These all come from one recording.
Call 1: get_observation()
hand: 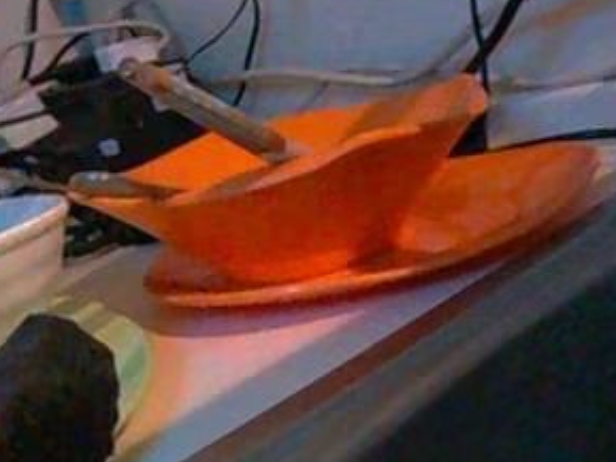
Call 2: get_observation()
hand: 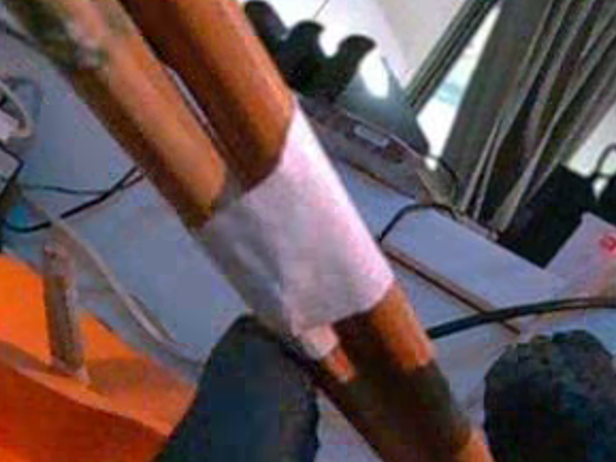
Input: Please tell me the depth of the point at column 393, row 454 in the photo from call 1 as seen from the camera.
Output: 23.8 cm or so.
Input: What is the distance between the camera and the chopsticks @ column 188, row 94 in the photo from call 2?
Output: About 7.4 cm.
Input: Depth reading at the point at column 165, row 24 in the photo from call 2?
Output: Around 7.0 cm.
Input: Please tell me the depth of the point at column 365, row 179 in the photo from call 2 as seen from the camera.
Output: Somewhere near 58.1 cm.
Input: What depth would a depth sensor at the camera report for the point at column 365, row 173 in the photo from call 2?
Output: Estimated at 58.1 cm.
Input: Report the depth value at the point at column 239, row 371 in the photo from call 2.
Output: 8.9 cm.
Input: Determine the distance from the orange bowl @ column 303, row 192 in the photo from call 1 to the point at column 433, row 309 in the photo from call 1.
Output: Looks like 6.6 cm.
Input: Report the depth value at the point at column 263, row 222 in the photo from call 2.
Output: I'd estimate 7.9 cm.
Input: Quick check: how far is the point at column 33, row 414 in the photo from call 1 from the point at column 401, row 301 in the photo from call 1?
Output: Roughly 25.7 cm.
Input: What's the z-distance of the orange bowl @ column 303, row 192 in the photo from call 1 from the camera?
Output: Depth: 32.7 cm.
